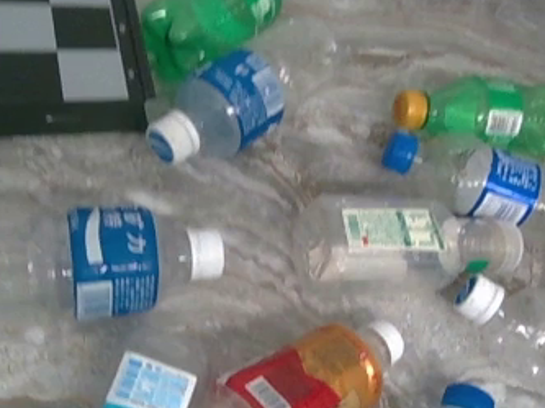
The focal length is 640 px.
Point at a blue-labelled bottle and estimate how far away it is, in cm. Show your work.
Position in the image: (228, 105)
Endpoints: (159, 157), (275, 69)
Apparent size = √((275 - 159)² + (157 - 69)²) = 146 px
Physical size ≈ 9.9 cm
Depth = focal length · physical size / apparent size = 640 · 9.9 / 146 = 43.4 cm
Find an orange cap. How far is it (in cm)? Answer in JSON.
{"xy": [413, 104], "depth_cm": 49.6}
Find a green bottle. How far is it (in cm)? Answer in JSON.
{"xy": [195, 23], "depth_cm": 45.2}
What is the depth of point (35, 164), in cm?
42.5
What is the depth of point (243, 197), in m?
0.463
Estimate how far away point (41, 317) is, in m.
0.383
